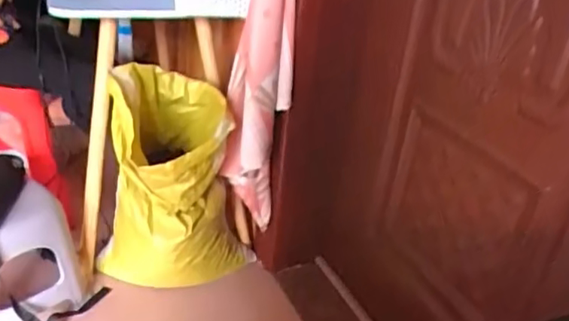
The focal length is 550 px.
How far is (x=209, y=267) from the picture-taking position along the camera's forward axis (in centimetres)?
150.8

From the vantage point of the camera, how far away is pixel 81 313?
4.649 ft

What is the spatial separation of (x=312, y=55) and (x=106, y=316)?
0.835m

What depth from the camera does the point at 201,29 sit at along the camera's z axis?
1359 mm

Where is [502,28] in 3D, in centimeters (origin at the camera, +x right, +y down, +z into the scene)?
(36.3, -22.0, 92.1)

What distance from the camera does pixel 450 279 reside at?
1.174 m

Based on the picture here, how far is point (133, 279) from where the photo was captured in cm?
150.9

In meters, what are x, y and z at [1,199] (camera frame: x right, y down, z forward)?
(-0.610, 0.084, 1.195)

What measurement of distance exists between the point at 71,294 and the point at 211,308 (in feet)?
1.172

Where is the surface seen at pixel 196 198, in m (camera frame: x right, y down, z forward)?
(-0.215, 0.093, 1.357)

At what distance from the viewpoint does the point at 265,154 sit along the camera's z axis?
1394 millimetres

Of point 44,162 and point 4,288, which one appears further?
point 44,162

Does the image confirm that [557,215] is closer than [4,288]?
Yes

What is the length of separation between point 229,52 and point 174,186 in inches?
18.55

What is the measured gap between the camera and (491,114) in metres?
1.007

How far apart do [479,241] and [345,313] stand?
2.624ft

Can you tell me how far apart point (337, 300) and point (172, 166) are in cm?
78.0

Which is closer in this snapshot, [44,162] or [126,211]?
[126,211]

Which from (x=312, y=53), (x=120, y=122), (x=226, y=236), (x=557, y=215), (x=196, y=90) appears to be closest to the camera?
(x=557, y=215)

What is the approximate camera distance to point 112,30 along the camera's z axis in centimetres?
125.3

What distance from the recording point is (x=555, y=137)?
0.880 m

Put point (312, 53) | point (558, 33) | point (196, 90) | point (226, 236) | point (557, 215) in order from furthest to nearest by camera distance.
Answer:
point (226, 236) → point (196, 90) → point (312, 53) → point (557, 215) → point (558, 33)

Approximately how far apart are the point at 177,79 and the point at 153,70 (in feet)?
0.192
